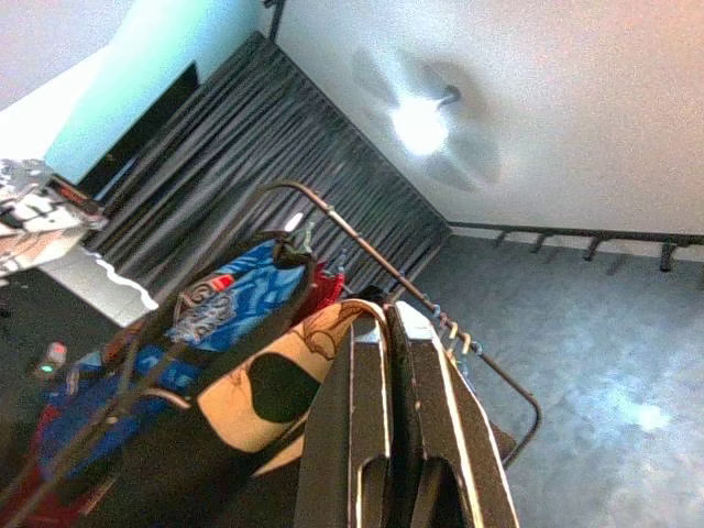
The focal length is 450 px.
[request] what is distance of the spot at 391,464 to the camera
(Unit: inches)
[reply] The range from the camera to the spot at 391,464 is 3 inches.
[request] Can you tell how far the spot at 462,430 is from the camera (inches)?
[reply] The z-distance from the camera to the spot at 462,430 is 3 inches.
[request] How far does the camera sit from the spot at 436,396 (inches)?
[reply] The image puts the spot at 436,396 at a depth of 3 inches.
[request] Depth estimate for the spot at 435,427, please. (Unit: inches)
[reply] The distance from the camera to the spot at 435,427 is 3 inches.
